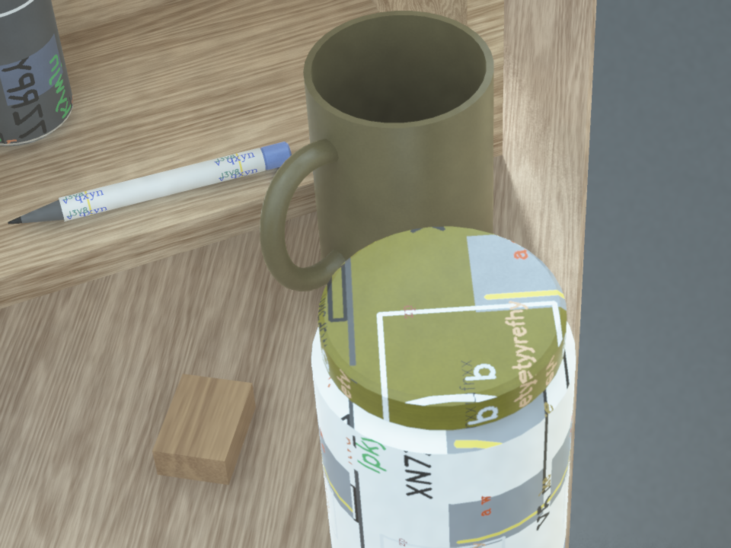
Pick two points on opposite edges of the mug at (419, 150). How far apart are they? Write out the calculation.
Actual span ≈ 8.1 cm
Edge pixels: (296, 150), (492, 151)
Span in the image = √((492 − 296)² + (151 − 150)²) = 196 px
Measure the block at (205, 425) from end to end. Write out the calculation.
Actual span ≈ 4.3 cm
Edge pixels: (187, 478), (221, 379)
Span in the image = √((221 − 187)² + (478 − 379)²) = 105 px
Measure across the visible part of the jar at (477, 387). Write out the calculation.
Actual span ≈ 8.0 cm
Edge pixels: (314, 387), (573, 387)
Span in the image = 573 − 314 = 259 px
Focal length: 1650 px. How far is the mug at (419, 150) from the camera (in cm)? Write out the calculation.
Depth = focal length × actual span / span in the image = 1650 × 8.1 / 196 = 68.2 cm
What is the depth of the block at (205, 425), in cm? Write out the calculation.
Depth = focal length × actual span / span in the image = 1650 × 4.3 / 105 = 67.6 cm
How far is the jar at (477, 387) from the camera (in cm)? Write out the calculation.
Depth = focal length × actual span / span in the image = 1650 × 8.0 / 259 = 51.0 cm
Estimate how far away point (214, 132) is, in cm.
76.3
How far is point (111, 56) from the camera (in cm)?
80.8
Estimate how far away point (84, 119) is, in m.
0.775
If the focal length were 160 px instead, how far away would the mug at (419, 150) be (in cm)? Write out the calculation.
Depth = focal length × actual span / span in the image = 160 × 8.1 / 196 = 6.6 cm
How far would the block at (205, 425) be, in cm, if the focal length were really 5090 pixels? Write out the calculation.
Depth = focal length × actual span / span in the image = 5090 × 4.3 / 105 = 208.4 cm
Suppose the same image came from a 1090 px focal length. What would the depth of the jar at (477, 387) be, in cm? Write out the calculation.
Depth = focal length × actual span / span in the image = 1090 × 8.0 / 259 = 33.7 cm
